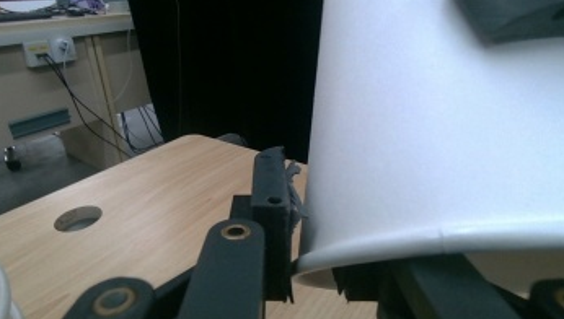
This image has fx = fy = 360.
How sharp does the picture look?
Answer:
Slightly soft and grainy
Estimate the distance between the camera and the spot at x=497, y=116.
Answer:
3 in.
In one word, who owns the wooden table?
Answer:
Unknown
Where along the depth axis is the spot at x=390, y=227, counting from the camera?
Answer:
3 in.
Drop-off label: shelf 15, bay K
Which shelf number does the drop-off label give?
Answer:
The label gives shelf 15.
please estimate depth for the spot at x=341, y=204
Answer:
3 in.
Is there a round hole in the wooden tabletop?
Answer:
Yes, the tabletop has a round hole in it.
